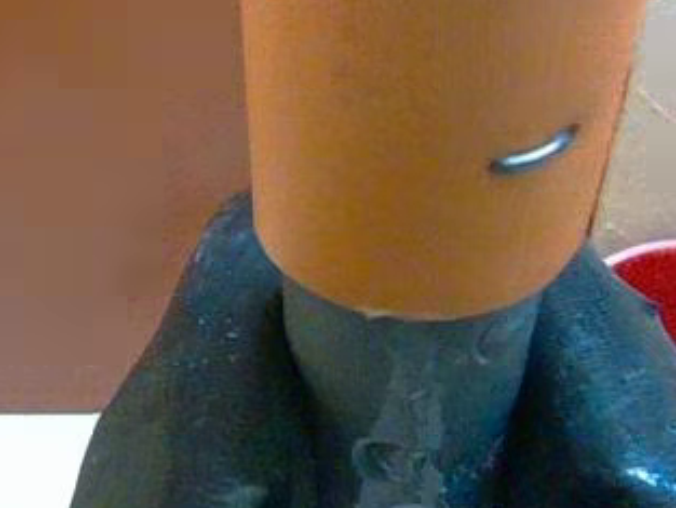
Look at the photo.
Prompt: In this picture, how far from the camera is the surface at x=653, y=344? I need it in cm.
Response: Approximately 6.8 cm.

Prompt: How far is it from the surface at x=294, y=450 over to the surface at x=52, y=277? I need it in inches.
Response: That's roughly 33.4 in.

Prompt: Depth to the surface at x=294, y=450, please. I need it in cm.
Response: The surface at x=294, y=450 sits about 6.6 cm away.

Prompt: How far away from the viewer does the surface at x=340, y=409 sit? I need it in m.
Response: I'd estimate 0.069 m.

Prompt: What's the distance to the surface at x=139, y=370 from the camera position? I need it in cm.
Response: About 6.9 cm.

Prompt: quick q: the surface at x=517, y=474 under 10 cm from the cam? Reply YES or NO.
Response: YES

